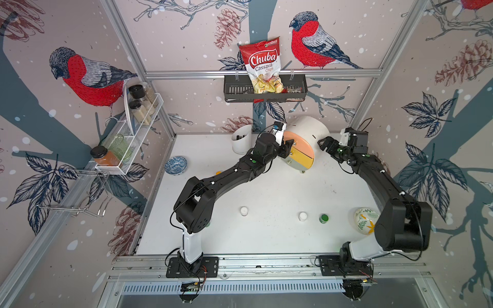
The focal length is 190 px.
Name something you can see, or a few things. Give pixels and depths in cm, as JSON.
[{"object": "blue patterned bowl", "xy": [176, 165], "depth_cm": 104.8}, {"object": "green paint can", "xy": [324, 219], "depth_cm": 83.9}]
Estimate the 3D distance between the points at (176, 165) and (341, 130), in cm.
87.0
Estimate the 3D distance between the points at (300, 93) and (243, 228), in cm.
69.0
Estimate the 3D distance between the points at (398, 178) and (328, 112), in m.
0.523
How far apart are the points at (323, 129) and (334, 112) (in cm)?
34.7
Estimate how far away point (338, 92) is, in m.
1.085
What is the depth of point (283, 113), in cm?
118.2
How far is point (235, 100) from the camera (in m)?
0.910
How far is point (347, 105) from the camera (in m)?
1.157
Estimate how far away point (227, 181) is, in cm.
54.9
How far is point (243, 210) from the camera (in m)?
0.867
